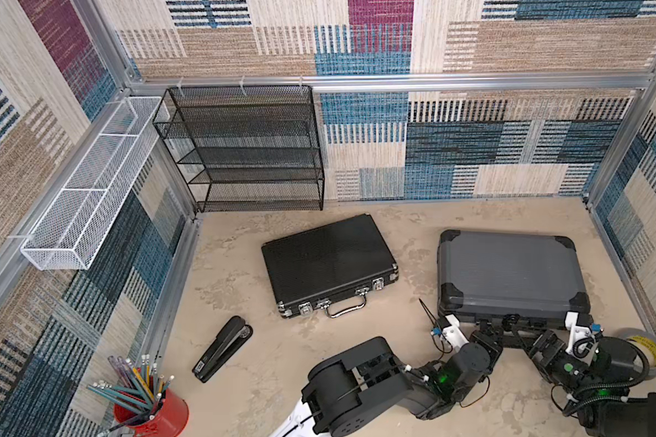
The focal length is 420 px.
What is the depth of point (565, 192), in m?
1.27
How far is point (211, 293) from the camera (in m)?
1.04
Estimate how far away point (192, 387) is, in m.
0.90
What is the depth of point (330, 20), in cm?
86.1
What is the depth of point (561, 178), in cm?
122.0
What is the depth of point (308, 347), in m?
0.95
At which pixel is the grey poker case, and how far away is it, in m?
(532, 279), 0.938 m
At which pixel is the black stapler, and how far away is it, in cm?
(231, 339), 92.3 cm
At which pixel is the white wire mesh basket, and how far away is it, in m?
(71, 231), 0.721 m
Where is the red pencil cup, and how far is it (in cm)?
(169, 414), 86.5 cm
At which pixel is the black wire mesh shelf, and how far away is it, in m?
(235, 148), 1.113 m
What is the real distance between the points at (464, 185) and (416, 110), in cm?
30.2
